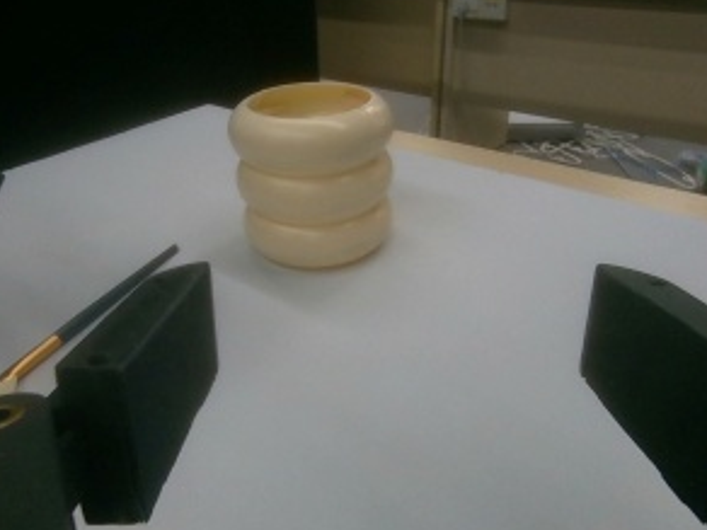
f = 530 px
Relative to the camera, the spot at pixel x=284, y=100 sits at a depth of 35.3 cm.
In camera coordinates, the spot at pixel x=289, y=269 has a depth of 34.4 cm.
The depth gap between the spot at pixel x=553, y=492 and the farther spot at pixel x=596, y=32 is 120.6 cm.
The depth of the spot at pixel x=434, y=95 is 168.4 cm.
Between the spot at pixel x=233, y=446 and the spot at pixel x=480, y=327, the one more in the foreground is the spot at pixel x=233, y=446.
